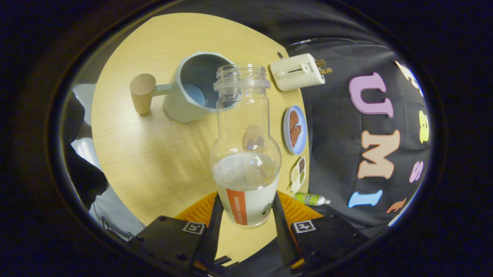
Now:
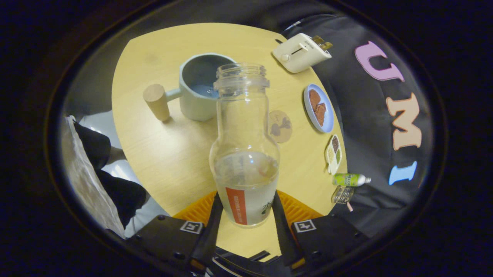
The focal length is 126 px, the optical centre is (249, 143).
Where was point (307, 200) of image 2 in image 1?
hidden
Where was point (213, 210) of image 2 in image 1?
on the gripper
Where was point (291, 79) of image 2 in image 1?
[278, 97]
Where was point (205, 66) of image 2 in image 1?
[206, 67]
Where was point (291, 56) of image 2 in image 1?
[287, 74]
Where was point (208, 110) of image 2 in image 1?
[191, 113]
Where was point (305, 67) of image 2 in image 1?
[295, 87]
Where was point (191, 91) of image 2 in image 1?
[183, 90]
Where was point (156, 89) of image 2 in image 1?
[148, 80]
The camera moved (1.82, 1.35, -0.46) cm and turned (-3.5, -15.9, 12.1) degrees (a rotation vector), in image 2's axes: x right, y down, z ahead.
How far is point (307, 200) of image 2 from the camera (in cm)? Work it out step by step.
In image 1: hidden, so can't triangulate
Depth ≈ 34.3 cm
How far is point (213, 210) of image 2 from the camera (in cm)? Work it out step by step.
In image 1: it moves with the camera, so can't triangulate
Depth ≈ 9.7 cm
